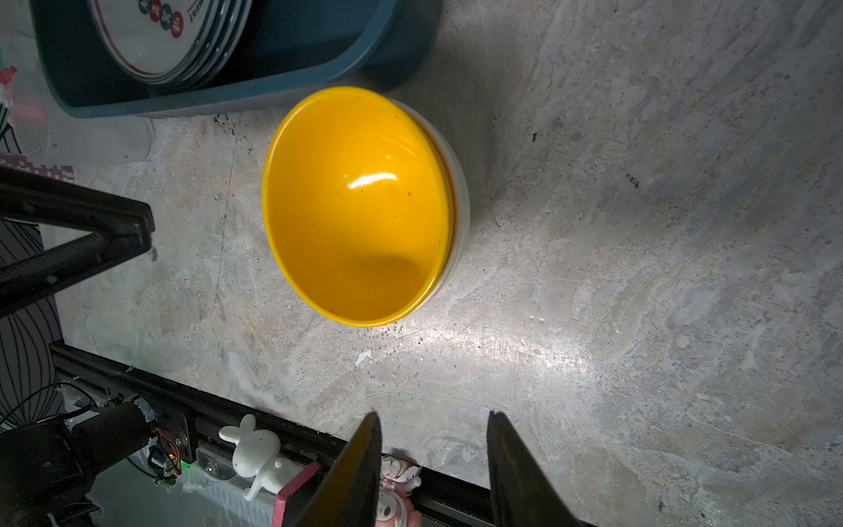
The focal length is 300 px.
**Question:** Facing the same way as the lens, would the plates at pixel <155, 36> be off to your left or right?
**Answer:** Left

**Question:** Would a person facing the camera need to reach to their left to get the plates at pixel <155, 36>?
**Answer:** No

